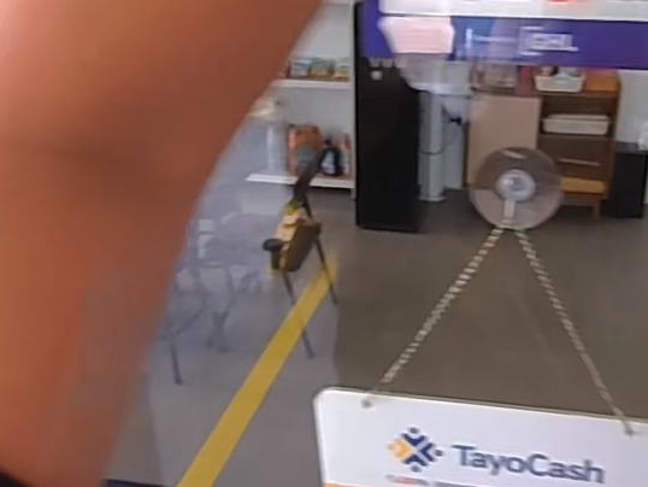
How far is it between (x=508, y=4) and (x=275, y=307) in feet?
8.484

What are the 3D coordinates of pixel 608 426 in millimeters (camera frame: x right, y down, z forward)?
(151, 96, 362)

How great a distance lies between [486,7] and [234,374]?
256.0 centimetres

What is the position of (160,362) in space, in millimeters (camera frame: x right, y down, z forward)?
(-561, 407, 2457)

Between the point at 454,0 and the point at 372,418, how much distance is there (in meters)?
0.238

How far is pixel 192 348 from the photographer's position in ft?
8.528

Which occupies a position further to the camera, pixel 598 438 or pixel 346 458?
pixel 346 458

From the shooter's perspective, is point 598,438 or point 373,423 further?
point 373,423

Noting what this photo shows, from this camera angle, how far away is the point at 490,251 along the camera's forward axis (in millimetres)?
341

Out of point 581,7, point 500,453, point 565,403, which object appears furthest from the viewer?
point 500,453

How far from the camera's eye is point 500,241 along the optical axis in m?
0.338

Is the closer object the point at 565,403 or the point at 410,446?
the point at 565,403

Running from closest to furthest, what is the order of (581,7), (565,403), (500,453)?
(581,7)
(565,403)
(500,453)

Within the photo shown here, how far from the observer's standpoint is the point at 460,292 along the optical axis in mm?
355

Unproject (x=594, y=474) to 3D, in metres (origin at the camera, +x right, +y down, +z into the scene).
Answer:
(0.149, 0.126, 0.379)

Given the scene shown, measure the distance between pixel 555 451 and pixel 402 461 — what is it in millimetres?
88

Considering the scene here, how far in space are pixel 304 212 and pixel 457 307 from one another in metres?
2.465

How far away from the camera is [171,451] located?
2.513 m

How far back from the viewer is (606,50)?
0.536 metres

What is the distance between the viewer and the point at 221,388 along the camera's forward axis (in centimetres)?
269.9

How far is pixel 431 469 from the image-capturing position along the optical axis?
0.410 m

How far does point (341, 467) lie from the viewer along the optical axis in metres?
0.427

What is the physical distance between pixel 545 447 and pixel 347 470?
0.119 meters
